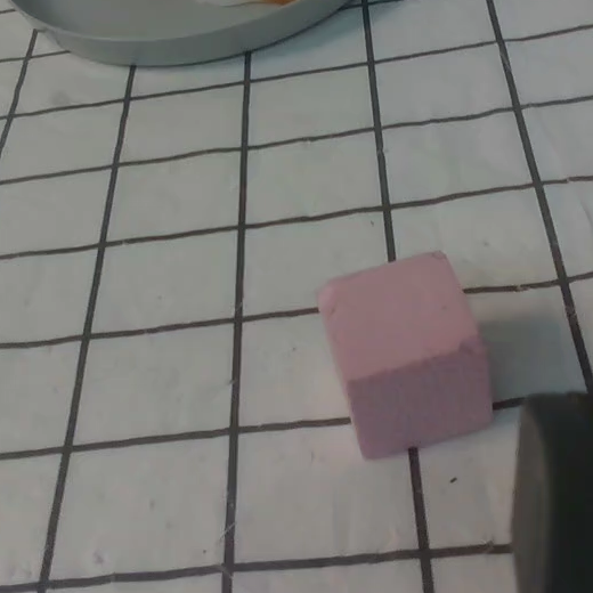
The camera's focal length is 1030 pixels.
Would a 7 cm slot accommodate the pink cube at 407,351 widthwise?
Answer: Yes.
